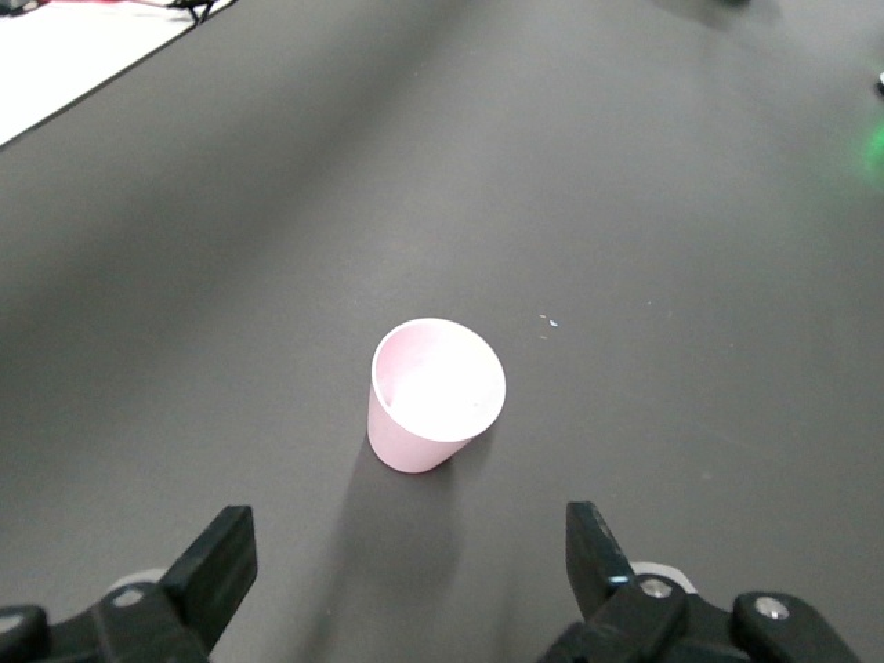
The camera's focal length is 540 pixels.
How far do the fingertips need to slide left or right to match up with the small pale-pink plastic cup?
0.3 cm right
Distance from the jaw tips to the small pale-pink plastic cup along the approach axis?
1: 2.4 cm 2: 4.7 cm 3: 9.5 cm 4: 19.1 cm
4
In the tool frame, what's the up-or-down component of the offset to the small pale-pink plastic cup from the tool axis?
0.8 cm up
